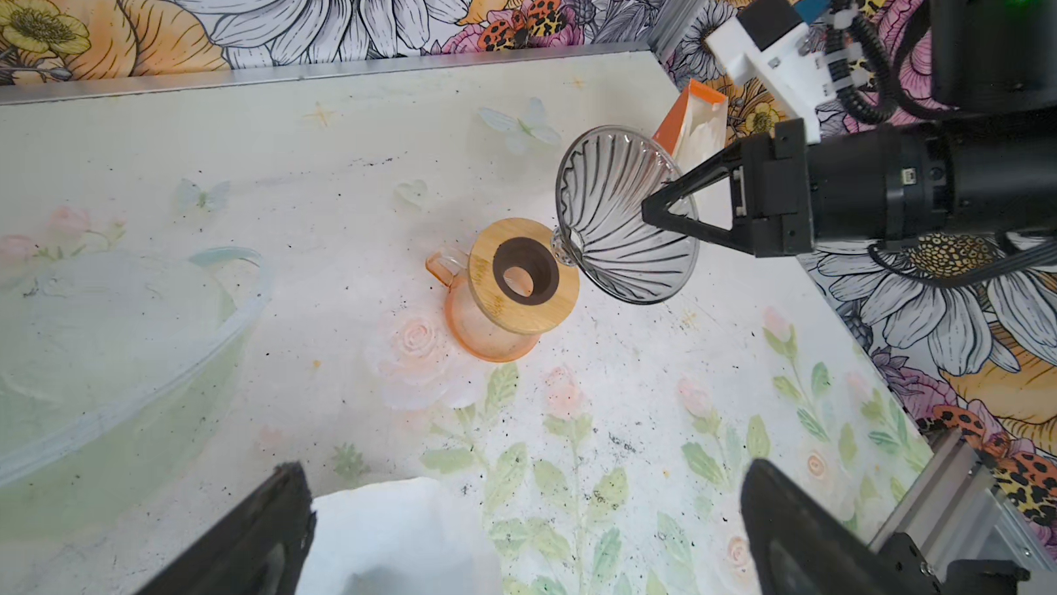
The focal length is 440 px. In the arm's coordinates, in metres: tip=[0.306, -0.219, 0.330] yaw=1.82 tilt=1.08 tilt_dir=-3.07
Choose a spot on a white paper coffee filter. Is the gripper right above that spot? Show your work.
White paper coffee filter: at (392, 561)
Spot straight below the gripper: (427, 524)
Gap right in the picture ~ -0.011 m
Gap up in the picture ~ -0.014 m
Picture right, in the arm's axes = (cos(yaw), sin(yaw)) = (cos(1.82), sin(1.82)) = (-0.247, 0.969)
Picture up, in the arm's axes = (-sin(yaw), cos(yaw)) = (-0.969, -0.247)
Move = gap right * picture right + gap up * picture up = -0.011 * (-0.247, 0.969) + (-0.014) * (-0.969, -0.247) = (0.016, -0.007) m
Goal = tip + move = (0.306, -0.219) + (0.016, -0.007) = (0.322, -0.226) m
Length of the move = sqrt(0.016**2 + (-0.007)**2) = 0.017 m
Lined up (within 0.02 m)? 0.017 < 0.02, so yes
